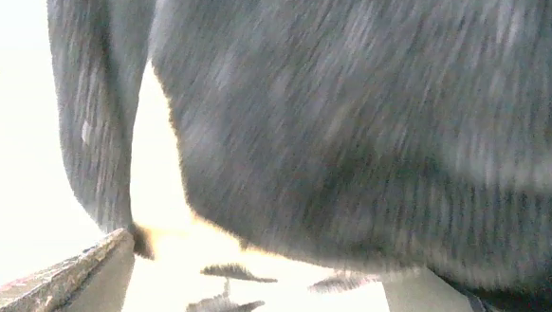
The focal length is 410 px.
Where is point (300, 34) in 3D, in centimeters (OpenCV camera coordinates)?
(0.5, -2.8, 9.6)

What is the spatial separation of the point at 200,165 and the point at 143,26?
4.3cm

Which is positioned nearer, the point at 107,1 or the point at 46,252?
the point at 107,1

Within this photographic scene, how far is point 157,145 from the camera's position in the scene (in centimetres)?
12.2

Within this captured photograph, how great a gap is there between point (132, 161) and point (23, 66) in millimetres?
440

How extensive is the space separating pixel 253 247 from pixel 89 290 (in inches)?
1.82

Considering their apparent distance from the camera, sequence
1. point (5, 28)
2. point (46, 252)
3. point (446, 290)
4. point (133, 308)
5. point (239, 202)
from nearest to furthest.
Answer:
point (446, 290) → point (239, 202) → point (133, 308) → point (46, 252) → point (5, 28)

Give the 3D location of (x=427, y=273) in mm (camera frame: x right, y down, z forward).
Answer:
(39, 30, 103)

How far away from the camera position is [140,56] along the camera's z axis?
122 mm

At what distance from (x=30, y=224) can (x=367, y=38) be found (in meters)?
0.468

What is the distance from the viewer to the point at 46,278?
0.306 feet

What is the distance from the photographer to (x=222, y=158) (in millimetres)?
112

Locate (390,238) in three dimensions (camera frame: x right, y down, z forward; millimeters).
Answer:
(28, 20, 100)

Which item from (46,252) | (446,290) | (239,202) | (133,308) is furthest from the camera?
(46,252)

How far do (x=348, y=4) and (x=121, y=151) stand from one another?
8.6 cm

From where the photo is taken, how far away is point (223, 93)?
0.107 m

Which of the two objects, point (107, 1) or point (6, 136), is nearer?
point (107, 1)

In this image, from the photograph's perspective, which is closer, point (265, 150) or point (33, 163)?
point (265, 150)

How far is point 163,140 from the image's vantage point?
12.0 centimetres

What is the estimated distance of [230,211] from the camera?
0.117 meters

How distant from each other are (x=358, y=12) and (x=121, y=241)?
0.329 ft

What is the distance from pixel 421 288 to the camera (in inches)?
4.24

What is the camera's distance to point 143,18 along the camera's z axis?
11.8 cm
